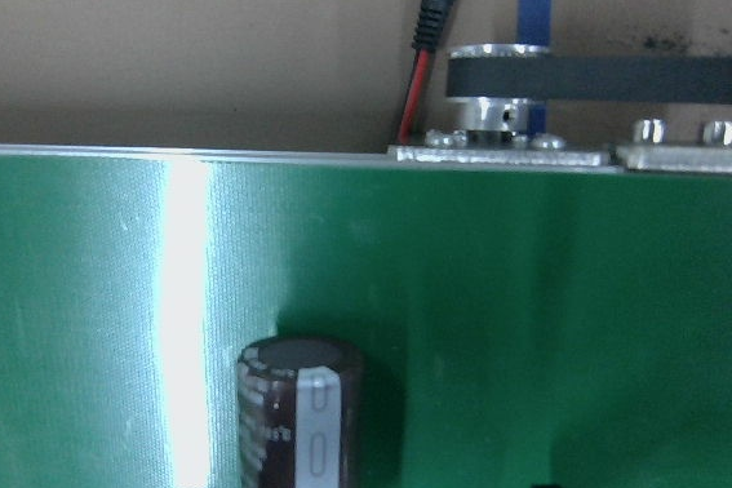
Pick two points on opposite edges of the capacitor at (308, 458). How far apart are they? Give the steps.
Actual size ~ 2.8 cm
Edges: (240, 458), (356, 458)
Apparent size = 356 - 240 = 116 px
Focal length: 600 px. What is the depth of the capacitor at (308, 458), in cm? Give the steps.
Distance = focal length * actual size / apparent size = 600 * 2.8 / 116 = 14.5 cm
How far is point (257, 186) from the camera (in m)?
0.148
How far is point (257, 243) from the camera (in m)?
0.152
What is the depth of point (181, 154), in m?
0.152
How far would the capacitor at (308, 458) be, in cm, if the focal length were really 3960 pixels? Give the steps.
Distance = focal length * actual size / apparent size = 3960 * 2.8 / 116 = 95.6 cm
